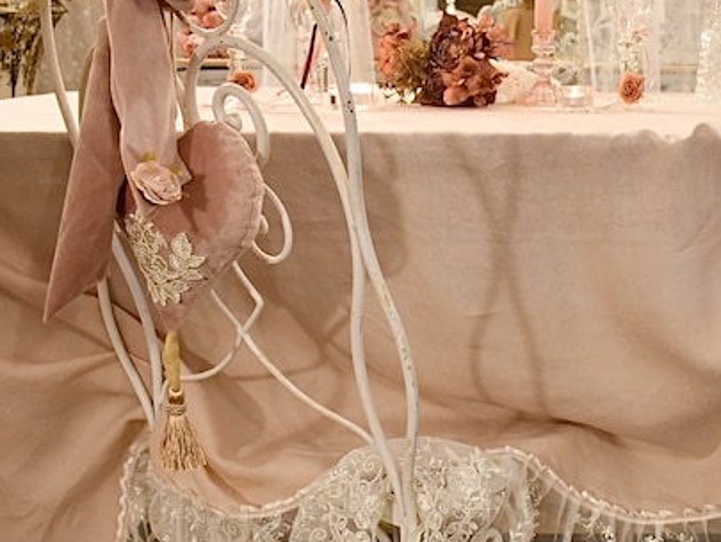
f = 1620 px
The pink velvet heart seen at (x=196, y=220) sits 148.2 centimeters from the camera.
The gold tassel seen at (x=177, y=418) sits 160.7 centimeters from the camera.
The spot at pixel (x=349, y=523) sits 163.6 centimeters from the camera.
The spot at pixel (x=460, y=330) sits 165.8 centimeters from the camera.
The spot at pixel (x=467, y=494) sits 161.6 centimeters from the camera.
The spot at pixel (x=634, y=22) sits 207.1 centimeters from the camera.
